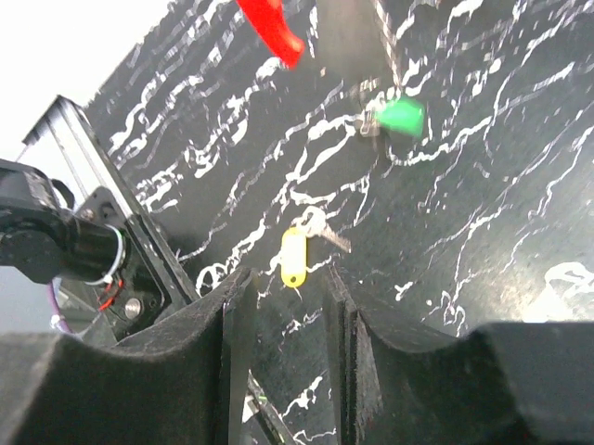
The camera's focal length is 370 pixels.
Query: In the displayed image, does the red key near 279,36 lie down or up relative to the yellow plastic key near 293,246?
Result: Up
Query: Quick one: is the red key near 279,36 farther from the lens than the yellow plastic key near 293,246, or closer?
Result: Closer
